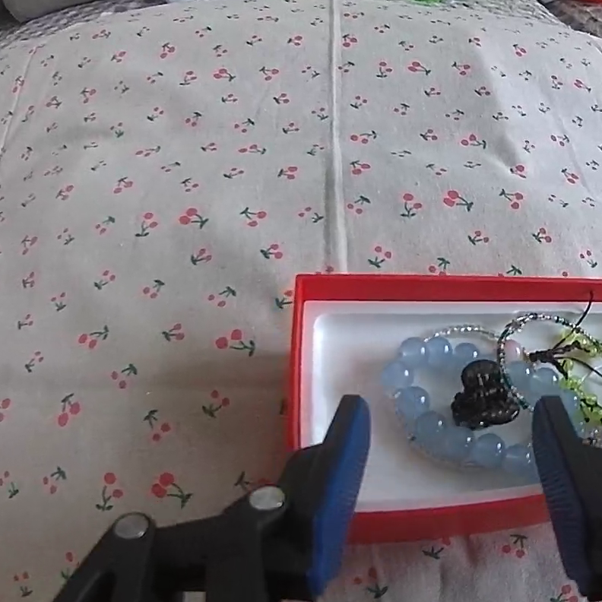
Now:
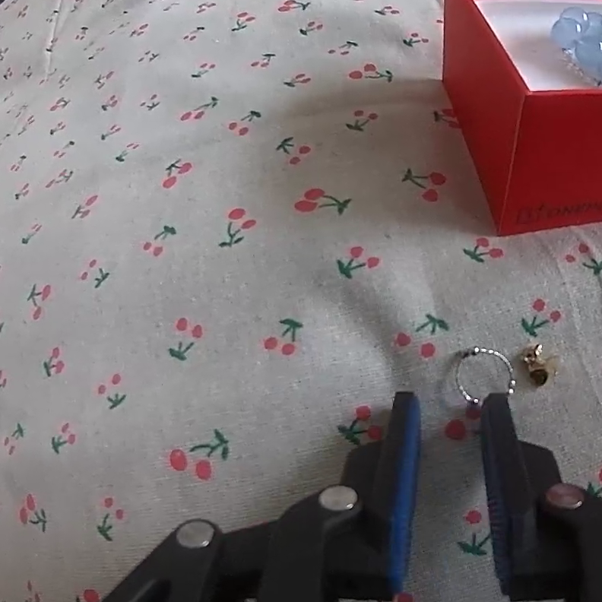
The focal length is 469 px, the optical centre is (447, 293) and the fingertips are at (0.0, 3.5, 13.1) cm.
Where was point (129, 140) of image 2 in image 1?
[37, 346]
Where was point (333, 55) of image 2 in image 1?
[211, 303]
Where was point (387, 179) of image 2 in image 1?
[223, 481]
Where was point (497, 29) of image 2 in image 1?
[328, 362]
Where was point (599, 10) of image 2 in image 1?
[454, 323]
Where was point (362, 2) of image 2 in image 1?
[254, 230]
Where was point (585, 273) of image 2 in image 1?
[367, 595]
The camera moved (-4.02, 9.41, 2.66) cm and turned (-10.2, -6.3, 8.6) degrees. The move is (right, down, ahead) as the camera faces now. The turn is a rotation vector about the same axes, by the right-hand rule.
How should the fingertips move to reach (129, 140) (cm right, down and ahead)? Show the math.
Same point in image 1: (37, 346)
Lens distortion: too large to triangulate
Estimated depth: about 17.0 cm
Right of the camera: about -14.6 cm
Down from the camera: about -7.0 cm
From the fingertips = (right, down, depth) - fingertips = (-14.6, -7.0, 17.0) - (0.0, 3.5, 13.1) = (-14.6, -10.5, 3.9) cm
Is that point where the fingertips would close? no
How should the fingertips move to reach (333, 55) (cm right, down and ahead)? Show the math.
Same point in image 1: (211, 303)
Lens distortion: too large to triangulate
Estimated depth: about 19.4 cm
Right of the camera: about -5.3 cm
Down from the camera: about -11.1 cm
From the fingertips = (right, down, depth) - fingertips = (-5.3, -11.1, 19.4) - (0.0, 3.5, 13.1) = (-5.3, -14.6, 6.3) cm
Is that point where the fingertips would close? no
